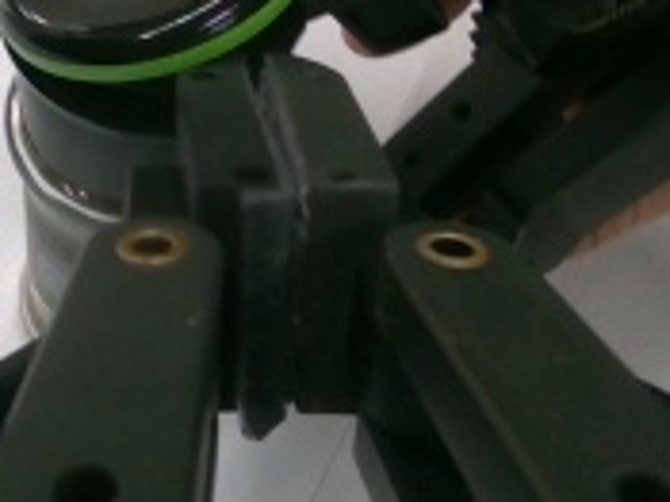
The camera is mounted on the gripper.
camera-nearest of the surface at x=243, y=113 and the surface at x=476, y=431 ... The surface at x=476, y=431.
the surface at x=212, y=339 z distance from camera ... 6.7 centimeters.
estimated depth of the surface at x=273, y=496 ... 18.5 centimeters.
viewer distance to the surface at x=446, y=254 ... 8.4 centimeters.
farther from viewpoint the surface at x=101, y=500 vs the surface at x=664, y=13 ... The surface at x=664, y=13.
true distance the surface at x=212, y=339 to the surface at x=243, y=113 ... 3.2 centimeters.
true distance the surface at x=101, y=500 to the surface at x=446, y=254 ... 4.3 centimeters.
